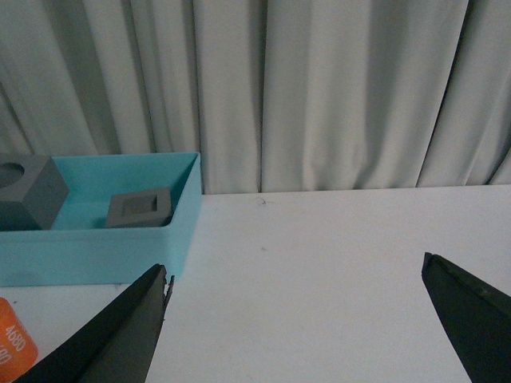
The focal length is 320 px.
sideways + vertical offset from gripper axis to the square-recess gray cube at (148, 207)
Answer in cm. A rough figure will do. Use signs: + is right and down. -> -17, 19
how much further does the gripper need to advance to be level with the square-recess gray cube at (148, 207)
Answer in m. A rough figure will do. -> 0.33
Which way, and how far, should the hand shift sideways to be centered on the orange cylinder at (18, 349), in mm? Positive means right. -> -256
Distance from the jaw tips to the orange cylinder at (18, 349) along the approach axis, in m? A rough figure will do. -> 0.13
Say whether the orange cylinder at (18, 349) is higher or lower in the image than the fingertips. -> lower
